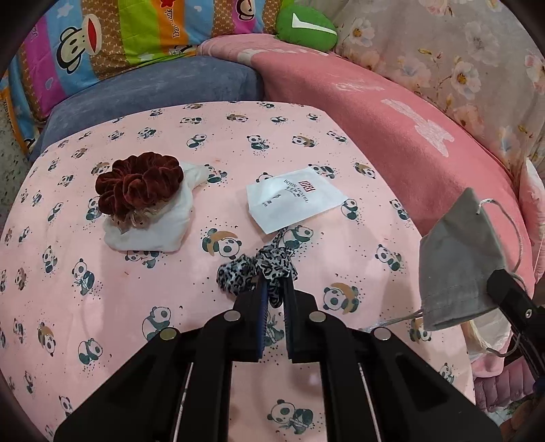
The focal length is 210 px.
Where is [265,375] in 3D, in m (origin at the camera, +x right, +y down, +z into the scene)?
(-0.009, 0.111, 0.122)

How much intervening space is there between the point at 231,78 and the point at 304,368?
69.3 cm

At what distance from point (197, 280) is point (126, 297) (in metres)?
0.07

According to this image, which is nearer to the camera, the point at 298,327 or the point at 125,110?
the point at 298,327

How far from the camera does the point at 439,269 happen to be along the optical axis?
10.8 centimetres

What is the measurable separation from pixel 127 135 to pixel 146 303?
266mm

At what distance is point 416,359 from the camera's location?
0.05 meters

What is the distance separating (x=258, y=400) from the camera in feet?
0.36

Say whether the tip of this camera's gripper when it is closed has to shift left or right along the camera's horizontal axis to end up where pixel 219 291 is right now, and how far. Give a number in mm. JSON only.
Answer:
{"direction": "left", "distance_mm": 45}

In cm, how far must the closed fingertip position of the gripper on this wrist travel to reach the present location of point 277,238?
6.4

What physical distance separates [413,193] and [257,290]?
1.398ft

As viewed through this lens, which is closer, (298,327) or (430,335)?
(298,327)

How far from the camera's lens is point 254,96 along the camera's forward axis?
2.004 ft

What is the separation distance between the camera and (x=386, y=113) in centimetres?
36.8

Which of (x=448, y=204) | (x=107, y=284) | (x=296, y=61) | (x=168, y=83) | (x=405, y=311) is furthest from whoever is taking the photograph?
(x=296, y=61)

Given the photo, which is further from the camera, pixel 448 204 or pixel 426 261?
pixel 448 204

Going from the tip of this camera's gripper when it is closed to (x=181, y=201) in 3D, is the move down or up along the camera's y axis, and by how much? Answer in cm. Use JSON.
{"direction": "up", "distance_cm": 5.3}

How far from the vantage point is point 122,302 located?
0.13 m

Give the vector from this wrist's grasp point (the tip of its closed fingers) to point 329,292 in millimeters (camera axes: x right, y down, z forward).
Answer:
(45, 25, 38)

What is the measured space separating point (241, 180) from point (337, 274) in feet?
0.46

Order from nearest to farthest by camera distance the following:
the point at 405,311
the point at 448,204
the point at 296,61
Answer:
1. the point at 405,311
2. the point at 448,204
3. the point at 296,61

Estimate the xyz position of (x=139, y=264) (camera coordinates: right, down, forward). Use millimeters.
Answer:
(-119, 36, 151)

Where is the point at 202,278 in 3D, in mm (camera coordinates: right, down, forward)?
(-60, 45, 157)

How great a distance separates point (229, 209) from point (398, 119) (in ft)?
1.33

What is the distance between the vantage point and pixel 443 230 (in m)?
0.11

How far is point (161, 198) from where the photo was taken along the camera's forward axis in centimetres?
15.3

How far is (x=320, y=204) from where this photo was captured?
0.21 m
